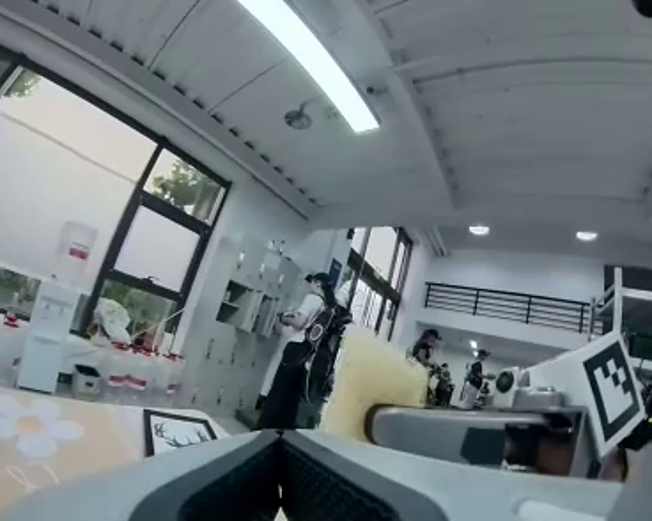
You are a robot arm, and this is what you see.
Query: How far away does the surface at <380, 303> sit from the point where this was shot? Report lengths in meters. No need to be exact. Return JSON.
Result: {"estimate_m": 4.94}
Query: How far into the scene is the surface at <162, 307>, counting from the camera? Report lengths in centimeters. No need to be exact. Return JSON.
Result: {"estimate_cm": 255}
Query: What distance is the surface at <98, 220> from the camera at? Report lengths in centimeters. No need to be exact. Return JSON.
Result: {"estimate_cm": 204}
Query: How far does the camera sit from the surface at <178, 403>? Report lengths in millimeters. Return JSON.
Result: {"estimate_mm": 2125}
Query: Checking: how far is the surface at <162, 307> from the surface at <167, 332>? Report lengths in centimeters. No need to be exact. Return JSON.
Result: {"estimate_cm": 30}
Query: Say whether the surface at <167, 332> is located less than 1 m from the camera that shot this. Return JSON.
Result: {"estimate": false}
